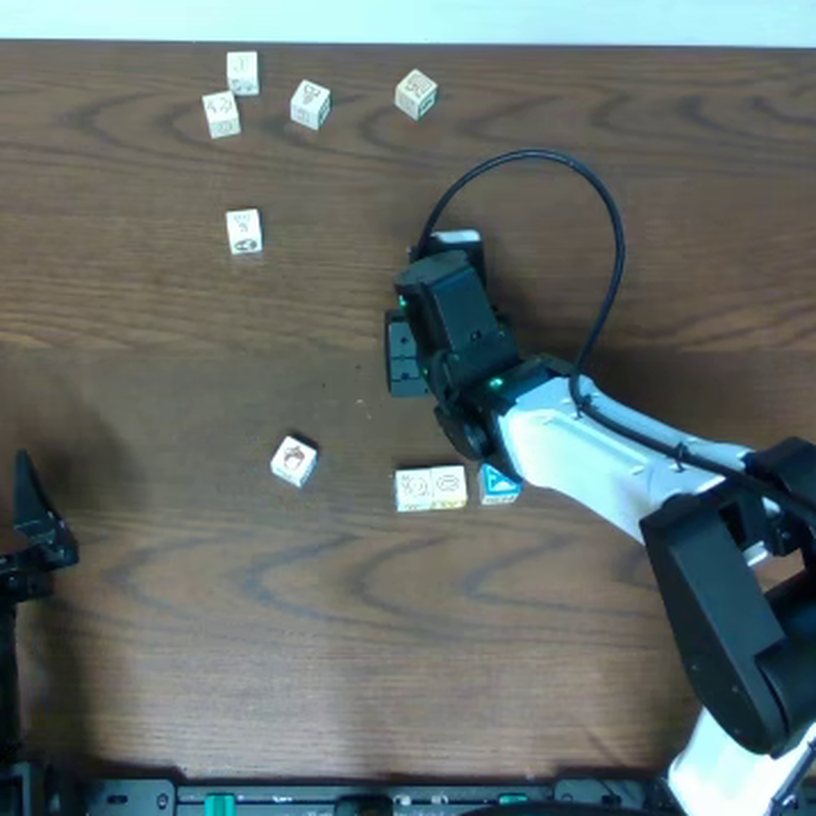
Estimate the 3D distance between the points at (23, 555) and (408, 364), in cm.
34.2
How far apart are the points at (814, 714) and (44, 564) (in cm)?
49.6
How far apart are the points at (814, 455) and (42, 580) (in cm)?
49.0
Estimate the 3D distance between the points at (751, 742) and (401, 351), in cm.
43.1
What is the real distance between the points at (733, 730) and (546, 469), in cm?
19.0
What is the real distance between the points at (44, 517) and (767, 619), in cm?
44.6
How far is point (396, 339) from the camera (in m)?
0.845
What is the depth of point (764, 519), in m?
0.520
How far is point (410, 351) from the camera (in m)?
0.849
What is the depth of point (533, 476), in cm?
66.2
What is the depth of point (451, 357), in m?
0.719
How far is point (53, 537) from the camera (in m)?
0.709
